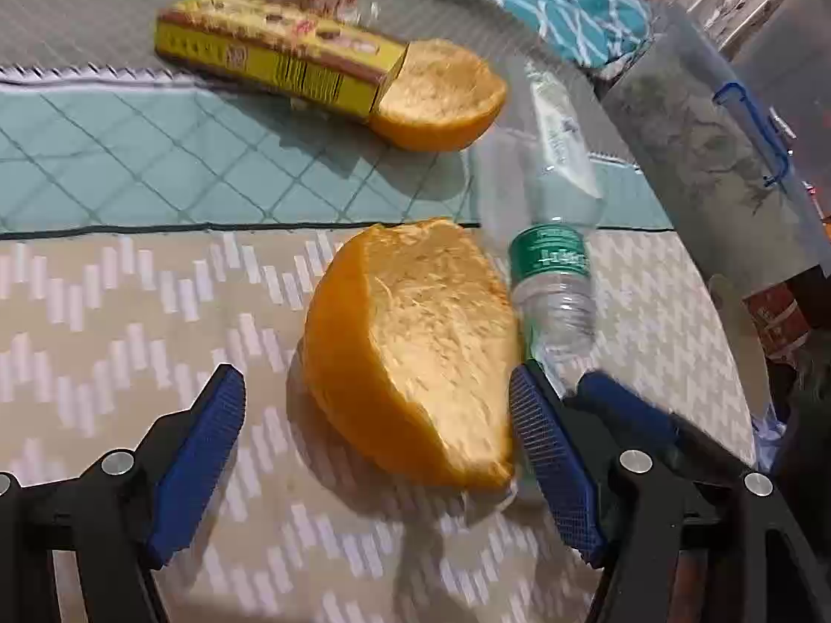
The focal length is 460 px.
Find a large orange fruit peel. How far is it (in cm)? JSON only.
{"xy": [414, 362], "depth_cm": 12.4}
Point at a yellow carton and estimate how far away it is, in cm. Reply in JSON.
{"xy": [273, 55], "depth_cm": 18.8}
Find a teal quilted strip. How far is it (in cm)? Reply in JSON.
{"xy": [19, 160], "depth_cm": 13.5}
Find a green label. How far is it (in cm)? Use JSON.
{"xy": [550, 271], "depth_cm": 19.6}
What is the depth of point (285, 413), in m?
0.149
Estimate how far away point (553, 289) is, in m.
0.192
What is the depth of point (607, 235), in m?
0.342
